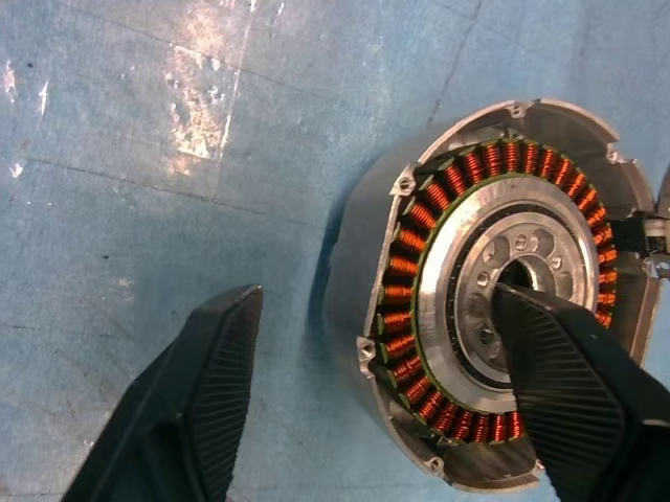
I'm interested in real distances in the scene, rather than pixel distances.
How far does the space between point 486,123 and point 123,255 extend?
109mm

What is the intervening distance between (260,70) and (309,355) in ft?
0.297

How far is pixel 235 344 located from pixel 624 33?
226mm

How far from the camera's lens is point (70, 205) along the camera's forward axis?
0.345 ft

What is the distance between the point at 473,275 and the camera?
11.2 cm

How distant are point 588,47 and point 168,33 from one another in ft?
0.587

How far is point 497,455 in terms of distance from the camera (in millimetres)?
121

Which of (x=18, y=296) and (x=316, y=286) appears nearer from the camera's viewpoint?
(x=18, y=296)

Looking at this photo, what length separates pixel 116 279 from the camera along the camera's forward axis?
0.112 metres

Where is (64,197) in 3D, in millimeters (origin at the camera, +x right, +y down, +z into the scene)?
(-68, -14, 105)

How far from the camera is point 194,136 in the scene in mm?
116

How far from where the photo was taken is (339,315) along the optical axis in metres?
0.115

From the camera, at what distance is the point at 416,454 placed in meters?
0.107

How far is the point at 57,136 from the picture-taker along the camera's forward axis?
0.103m

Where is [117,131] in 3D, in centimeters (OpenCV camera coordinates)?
(-5.6, -3.2, 10.8)

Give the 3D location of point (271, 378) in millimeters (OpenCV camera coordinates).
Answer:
(-19, 41, 133)

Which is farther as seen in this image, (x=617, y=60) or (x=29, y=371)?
(x=617, y=60)

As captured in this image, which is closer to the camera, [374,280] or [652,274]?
[374,280]

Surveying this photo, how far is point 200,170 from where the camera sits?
0.118 metres

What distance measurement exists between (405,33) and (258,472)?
0.157 meters

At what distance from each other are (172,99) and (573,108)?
0.116 metres

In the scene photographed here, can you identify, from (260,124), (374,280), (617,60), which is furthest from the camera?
(617,60)

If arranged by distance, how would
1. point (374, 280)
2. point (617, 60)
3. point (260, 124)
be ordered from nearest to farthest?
point (374, 280), point (260, 124), point (617, 60)
